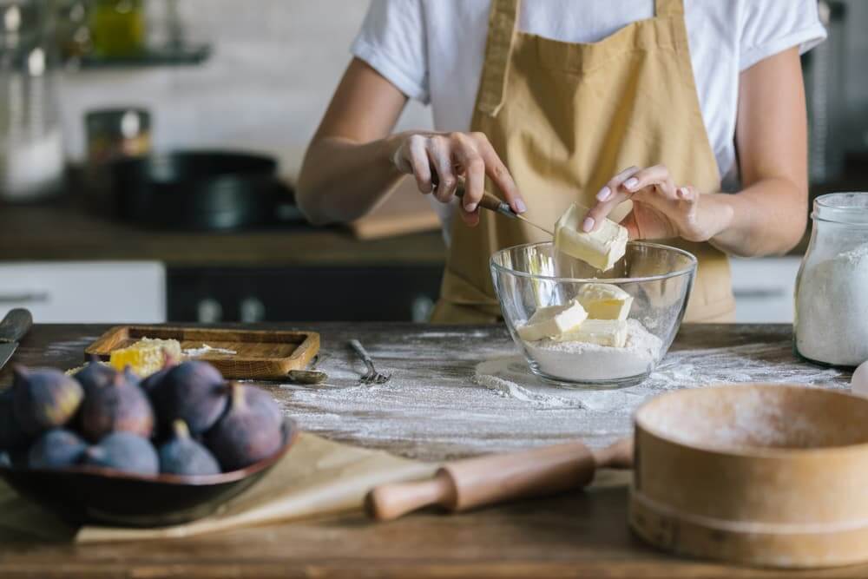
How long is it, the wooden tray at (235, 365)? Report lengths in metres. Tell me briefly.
The length of the wooden tray at (235, 365) is about 0.24 meters.
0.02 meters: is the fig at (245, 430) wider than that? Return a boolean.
true
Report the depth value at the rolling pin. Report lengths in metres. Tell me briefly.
The rolling pin sits 1.48 meters from the camera.
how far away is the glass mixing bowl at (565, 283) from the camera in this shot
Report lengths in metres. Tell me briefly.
The distance from the camera to the glass mixing bowl at (565, 283) is 1.79 meters.
